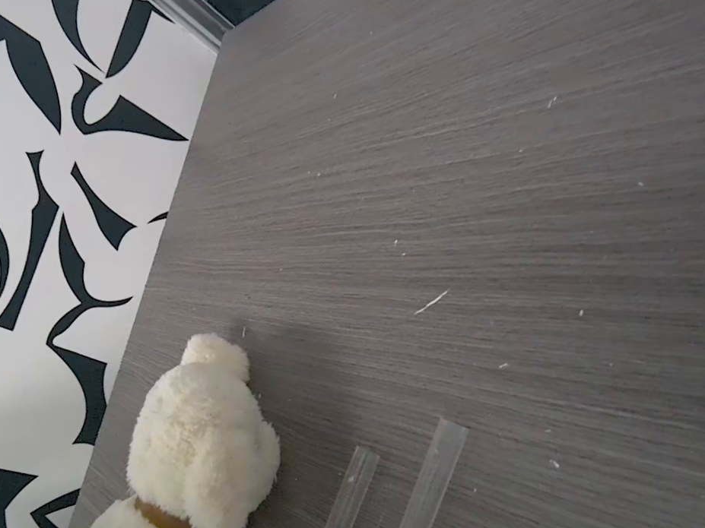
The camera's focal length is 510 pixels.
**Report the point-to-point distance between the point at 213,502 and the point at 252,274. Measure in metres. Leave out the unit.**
0.24

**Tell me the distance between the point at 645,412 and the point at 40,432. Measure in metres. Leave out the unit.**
0.64

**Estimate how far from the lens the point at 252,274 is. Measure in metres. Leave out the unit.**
0.49

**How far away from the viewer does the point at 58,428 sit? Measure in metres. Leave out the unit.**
0.60

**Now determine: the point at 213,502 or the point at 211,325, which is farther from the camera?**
point at 211,325

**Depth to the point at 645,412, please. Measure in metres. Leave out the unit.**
0.25

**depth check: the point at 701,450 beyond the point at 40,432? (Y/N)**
N

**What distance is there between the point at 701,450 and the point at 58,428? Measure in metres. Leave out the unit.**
0.65

